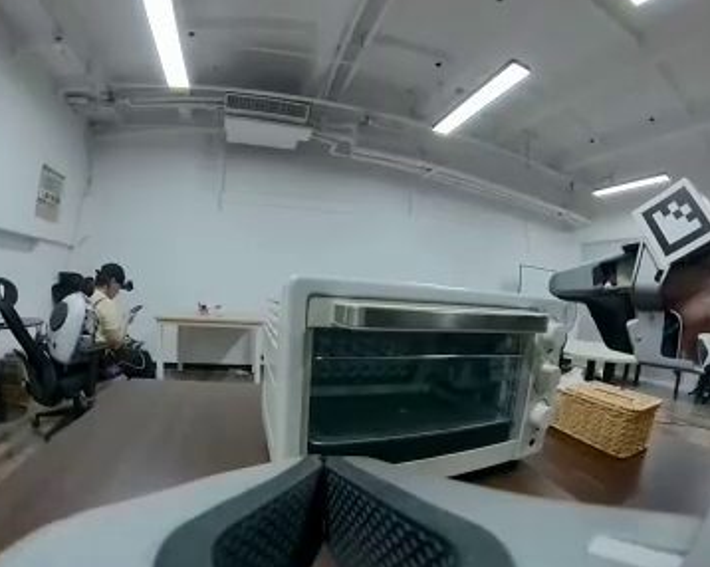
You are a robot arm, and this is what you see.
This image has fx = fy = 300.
Input: Is point (78, 189) more than 2 meters from where the picture was taken? Answer in JSON.
Output: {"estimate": true}
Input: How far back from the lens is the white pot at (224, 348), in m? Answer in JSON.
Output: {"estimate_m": null}
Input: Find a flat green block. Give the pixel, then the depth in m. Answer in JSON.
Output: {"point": null, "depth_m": null}
Input: depth from camera for point (570, 244)
Use m. Answer in JSON.
Output: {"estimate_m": 5.52}
Input: distance camera the desk at (213, 322)
Use m. Answer in JSON.
Output: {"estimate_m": 2.56}
